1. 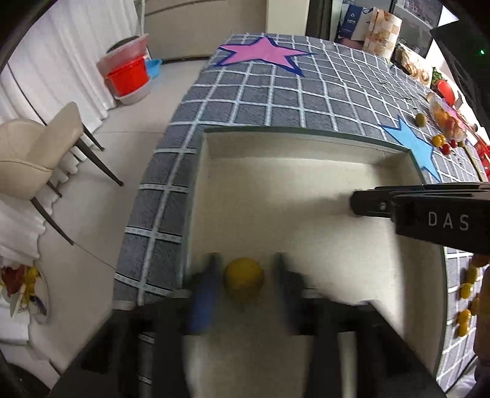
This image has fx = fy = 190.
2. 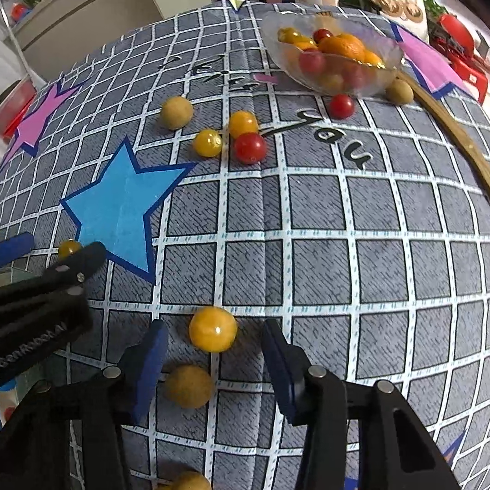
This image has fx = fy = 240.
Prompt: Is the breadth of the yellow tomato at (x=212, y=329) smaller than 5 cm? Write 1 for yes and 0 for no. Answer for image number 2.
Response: 1

